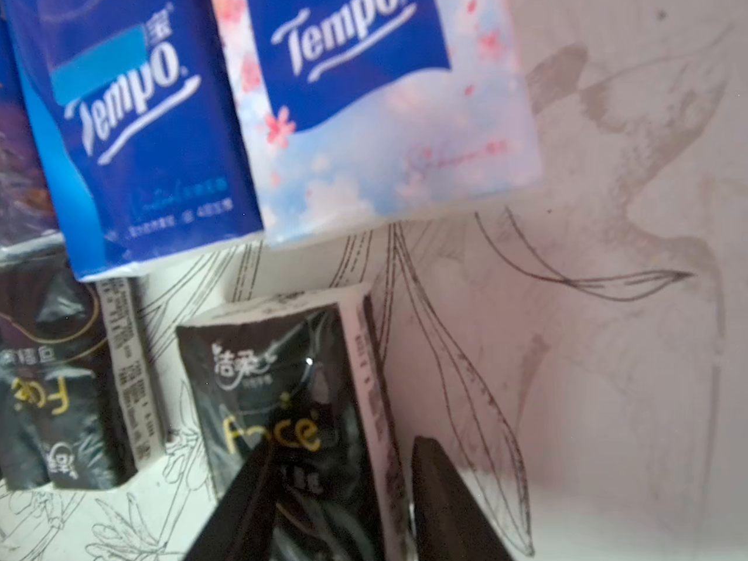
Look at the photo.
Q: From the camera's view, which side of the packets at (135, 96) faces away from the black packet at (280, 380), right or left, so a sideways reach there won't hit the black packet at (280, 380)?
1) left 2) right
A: 1
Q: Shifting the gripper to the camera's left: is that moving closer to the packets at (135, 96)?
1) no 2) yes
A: 2
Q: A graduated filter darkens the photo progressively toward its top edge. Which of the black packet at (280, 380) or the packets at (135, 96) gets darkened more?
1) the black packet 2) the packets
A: 2
